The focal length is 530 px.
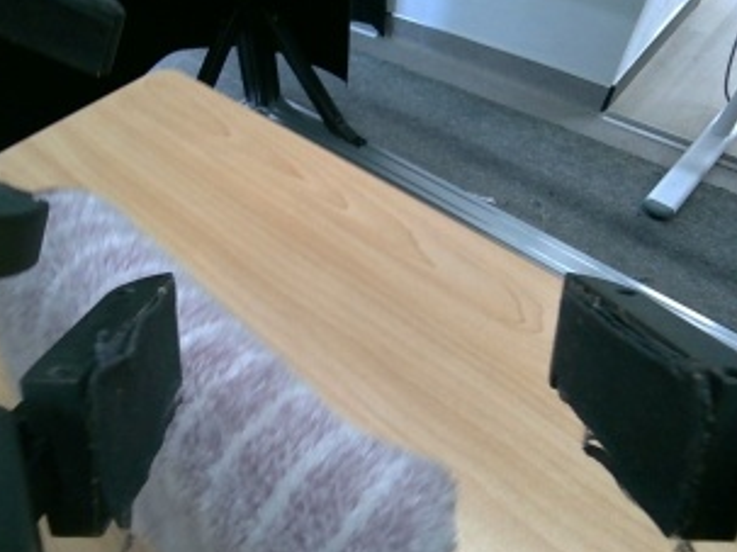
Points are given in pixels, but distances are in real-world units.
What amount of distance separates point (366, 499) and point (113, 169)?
0.437m

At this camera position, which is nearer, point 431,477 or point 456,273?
point 431,477

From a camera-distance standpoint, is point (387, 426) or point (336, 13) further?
point (336, 13)

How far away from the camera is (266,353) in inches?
4.64

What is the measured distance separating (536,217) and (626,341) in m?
1.283

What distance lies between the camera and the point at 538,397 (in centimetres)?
32.3

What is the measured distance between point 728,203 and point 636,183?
0.205 m

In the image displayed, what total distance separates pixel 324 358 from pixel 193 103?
315 mm

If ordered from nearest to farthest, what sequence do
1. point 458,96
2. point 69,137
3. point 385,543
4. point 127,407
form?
point 127,407, point 385,543, point 69,137, point 458,96

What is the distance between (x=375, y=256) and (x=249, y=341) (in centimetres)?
27.3

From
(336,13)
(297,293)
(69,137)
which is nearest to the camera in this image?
(297,293)

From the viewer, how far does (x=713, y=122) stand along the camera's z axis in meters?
1.424

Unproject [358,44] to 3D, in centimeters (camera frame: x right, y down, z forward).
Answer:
(-3.5, -77.7, 177.5)

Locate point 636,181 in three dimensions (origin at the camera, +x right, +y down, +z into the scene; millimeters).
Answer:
(663, -237, 1378)

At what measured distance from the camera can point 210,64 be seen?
1375 mm

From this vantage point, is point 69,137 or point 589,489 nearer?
point 589,489

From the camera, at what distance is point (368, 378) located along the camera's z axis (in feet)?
1.076

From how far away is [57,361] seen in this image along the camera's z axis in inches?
2.45

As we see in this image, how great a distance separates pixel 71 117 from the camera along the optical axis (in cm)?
48.8

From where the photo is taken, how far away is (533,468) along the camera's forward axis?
0.297m

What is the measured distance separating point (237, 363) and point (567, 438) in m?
0.253

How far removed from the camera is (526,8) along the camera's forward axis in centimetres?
146.2

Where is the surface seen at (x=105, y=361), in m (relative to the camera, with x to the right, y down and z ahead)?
(-0.033, 0.011, 0.064)
